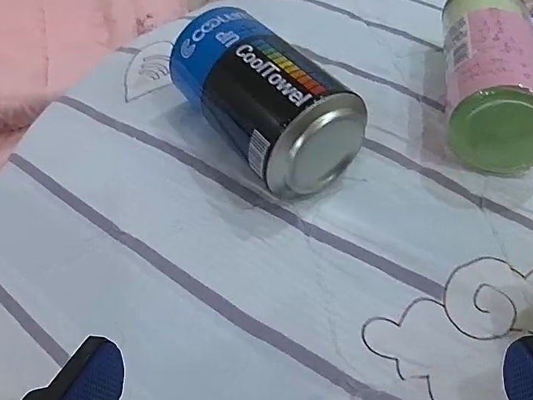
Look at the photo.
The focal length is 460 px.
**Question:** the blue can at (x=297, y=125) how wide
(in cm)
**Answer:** 5.8 cm.

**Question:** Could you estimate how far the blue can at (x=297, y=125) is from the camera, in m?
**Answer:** 0.205 m.

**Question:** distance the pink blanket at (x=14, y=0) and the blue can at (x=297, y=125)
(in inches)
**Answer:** 37.7 in.

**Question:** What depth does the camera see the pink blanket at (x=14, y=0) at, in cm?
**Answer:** 78.3 cm.

